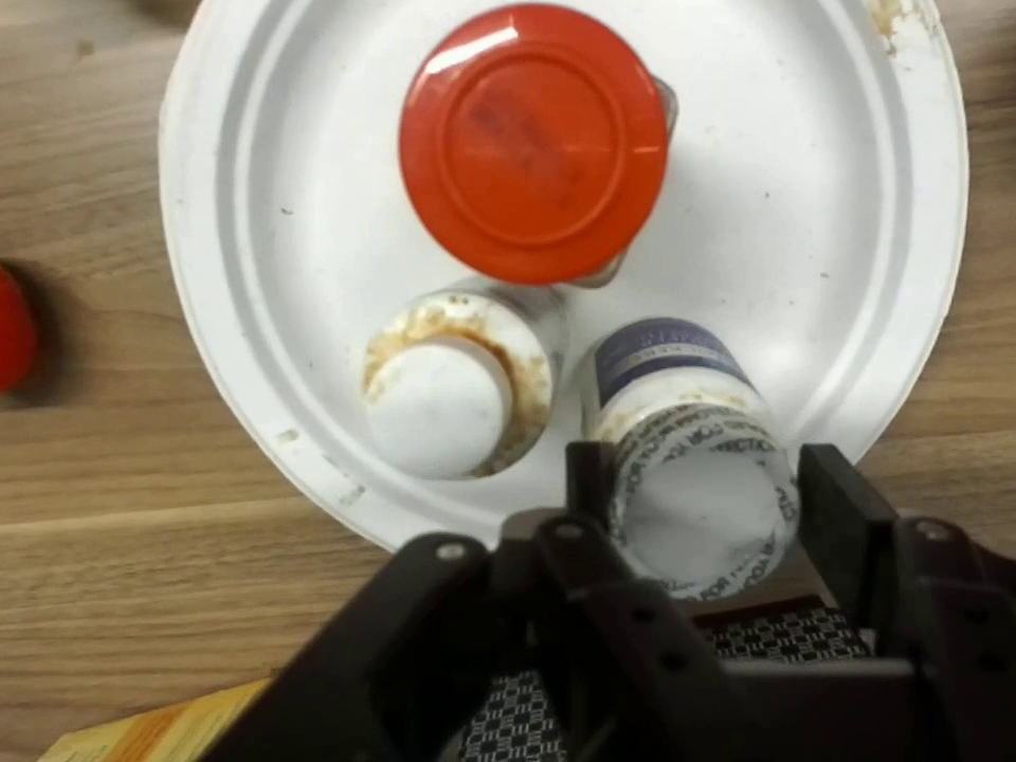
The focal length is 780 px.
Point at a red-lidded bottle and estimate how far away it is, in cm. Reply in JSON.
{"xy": [533, 148], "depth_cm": 12.0}
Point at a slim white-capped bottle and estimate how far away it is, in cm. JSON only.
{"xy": [459, 385], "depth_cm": 14.3}
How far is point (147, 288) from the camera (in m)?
0.242
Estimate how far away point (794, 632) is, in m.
0.227
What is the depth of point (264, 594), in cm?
26.3
